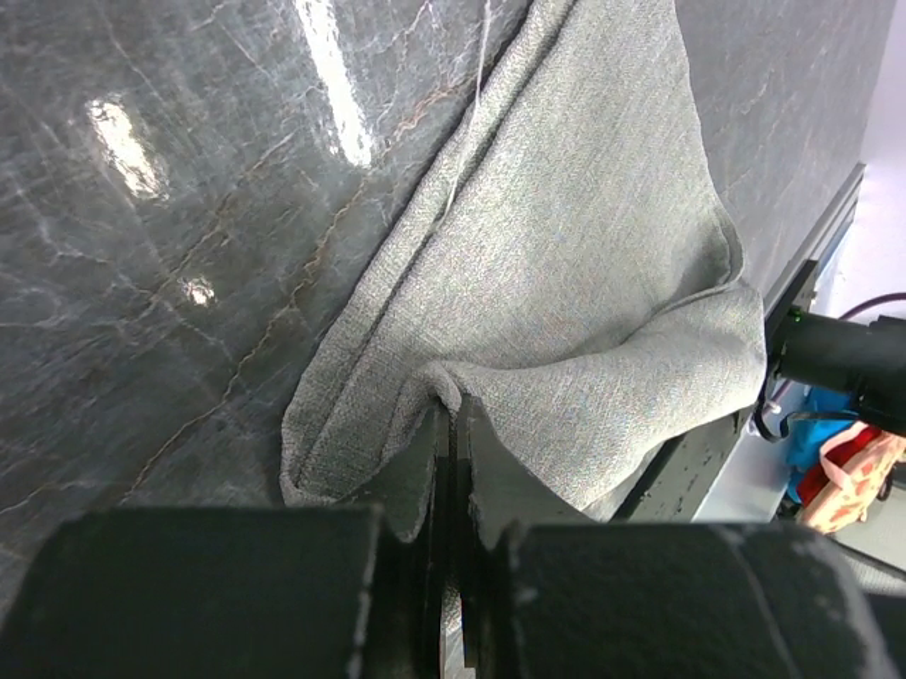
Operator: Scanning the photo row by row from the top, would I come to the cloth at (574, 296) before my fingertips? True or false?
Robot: true
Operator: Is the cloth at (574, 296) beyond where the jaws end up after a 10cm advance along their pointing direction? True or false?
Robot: false
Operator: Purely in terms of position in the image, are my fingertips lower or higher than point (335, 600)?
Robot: higher
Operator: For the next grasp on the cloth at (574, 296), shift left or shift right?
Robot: right
